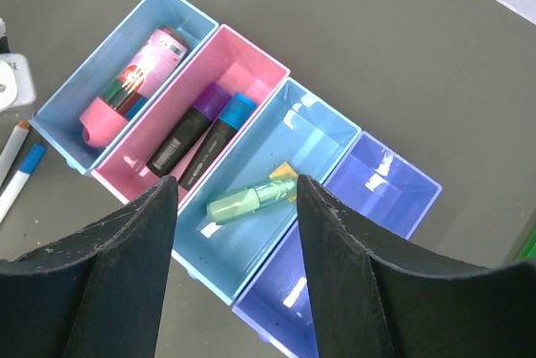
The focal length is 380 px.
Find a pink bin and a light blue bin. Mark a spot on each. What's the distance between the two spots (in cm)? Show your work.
Pink bin: at (230, 62), depth ~ 38.2 cm
Light blue bin: at (162, 8), depth ~ 35.5 cm
Difference in the image plane ~ 7.9 cm
Depth difference = 38.2 - 35.5 = 2.7 cm
Straight-line distance = sqrt(difference in the image plane**2 + depth difference**2) = sqrt(7.9**2 + 2.7**2) = 8.3 cm
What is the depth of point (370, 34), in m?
0.390
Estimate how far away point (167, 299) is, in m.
0.344
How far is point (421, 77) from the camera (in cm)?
37.7
